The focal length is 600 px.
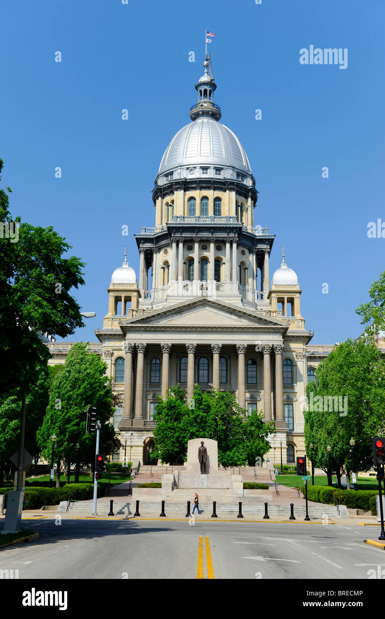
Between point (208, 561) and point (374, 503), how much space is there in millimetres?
23619

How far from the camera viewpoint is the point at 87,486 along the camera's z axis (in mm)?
40781

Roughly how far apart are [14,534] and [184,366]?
2260 inches

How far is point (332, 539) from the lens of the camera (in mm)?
22812

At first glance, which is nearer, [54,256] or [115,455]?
[54,256]

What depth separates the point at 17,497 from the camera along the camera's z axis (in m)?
21.3

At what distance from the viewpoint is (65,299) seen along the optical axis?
82.5 ft

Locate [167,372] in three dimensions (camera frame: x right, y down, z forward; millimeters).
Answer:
(-3083, 7598, 73125)

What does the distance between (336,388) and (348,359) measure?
2512 millimetres

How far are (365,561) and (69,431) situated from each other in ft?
111

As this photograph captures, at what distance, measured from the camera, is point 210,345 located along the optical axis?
7588 centimetres

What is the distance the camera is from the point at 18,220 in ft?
78.8

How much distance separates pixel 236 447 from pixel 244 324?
73.9ft

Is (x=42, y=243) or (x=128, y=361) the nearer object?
(x=42, y=243)

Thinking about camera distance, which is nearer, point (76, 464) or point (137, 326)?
point (76, 464)

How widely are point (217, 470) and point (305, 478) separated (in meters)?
13.1

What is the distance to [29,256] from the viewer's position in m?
24.0

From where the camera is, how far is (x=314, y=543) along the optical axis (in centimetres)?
2098

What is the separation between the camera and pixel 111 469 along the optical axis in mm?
66875

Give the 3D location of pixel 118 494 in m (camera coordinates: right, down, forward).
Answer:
(-5.60, 14.04, 45.59)

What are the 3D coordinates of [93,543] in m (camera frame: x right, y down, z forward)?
(-3.18, 7.48, 19.28)
